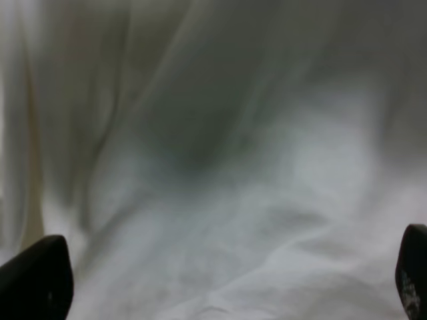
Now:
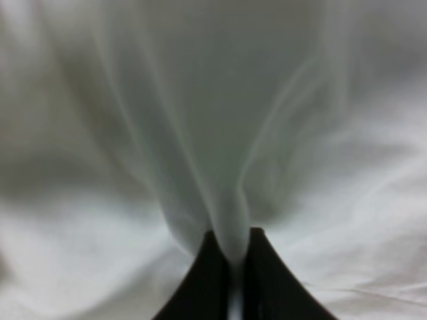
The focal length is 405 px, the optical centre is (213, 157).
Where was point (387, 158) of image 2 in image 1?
[374, 225]
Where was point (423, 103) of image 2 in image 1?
[404, 188]
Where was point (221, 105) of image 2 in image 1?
[251, 173]
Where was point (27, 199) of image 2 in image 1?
[104, 224]
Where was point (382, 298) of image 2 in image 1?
out of view
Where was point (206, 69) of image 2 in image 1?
[242, 148]
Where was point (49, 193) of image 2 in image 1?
[119, 221]
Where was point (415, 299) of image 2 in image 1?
out of view
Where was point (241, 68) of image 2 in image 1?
[267, 150]
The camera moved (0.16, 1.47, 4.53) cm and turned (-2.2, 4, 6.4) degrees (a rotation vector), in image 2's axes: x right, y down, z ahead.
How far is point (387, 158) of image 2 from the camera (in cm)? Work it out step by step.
Match in image 1: (374, 225)
Lens distortion: small
Without the rotation = (374, 225) rotated by (2.2, -4, -6.4) degrees = (347, 191)
Parallax in x = 347 - 387 = -40 px
Pixels from centre = 347 - 213 = 134 px
Depth = (focal length * move right - pixels from centre * move ahead) / parallax = (405 * 0.16 - 134 * 4.53) / (-40) = (64.8 - 607.02) / (-40) = -542.22 / (-40) = 13.6 cm
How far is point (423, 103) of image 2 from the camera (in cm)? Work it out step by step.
Match in image 1: (404, 188)
Lens distortion: small
Without the rotation = (404, 188) rotated by (2.2, -4, -6.4) degrees = (372, 152)
Parallax in x = 372 - 423 = -51 px
Pixels from centre = 372 - 213 = 159 px
Depth = (focal length * move right - pixels from centre * move ahead) / parallax = (405 * 0.16 - 159 * 4.53) / (-51) = (64.8 - 720.27) / (-51) = -655.47 / (-51) = 12.9 cm
